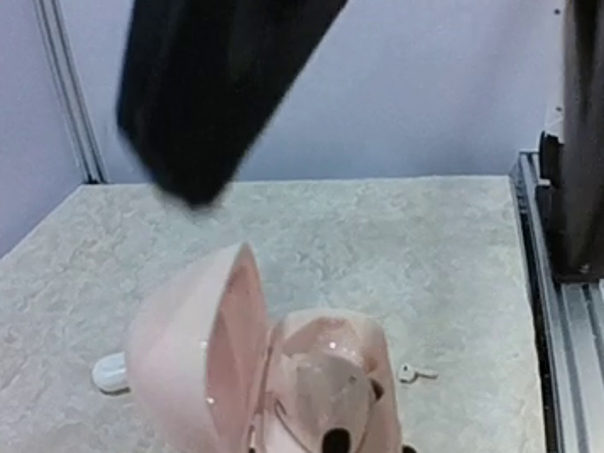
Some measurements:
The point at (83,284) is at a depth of 0.687 m.
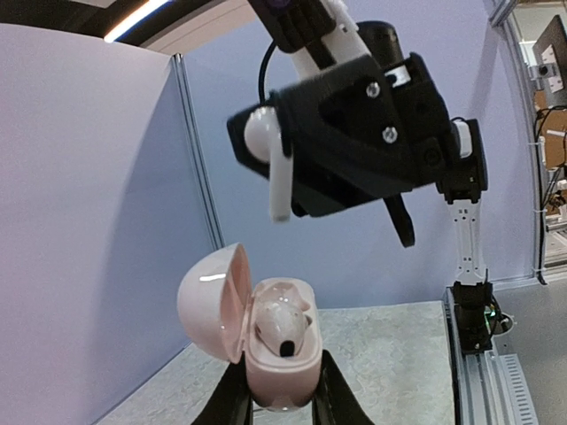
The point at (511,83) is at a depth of 0.591 m.
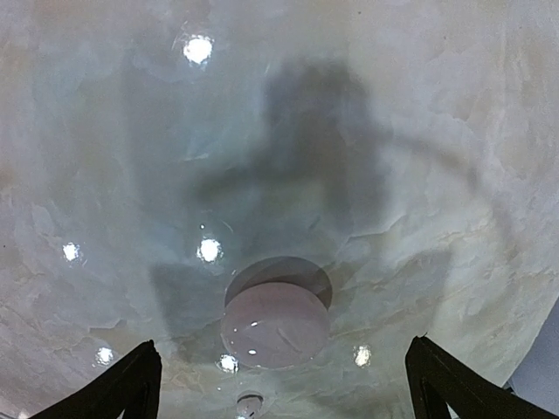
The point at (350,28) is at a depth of 0.091 m.
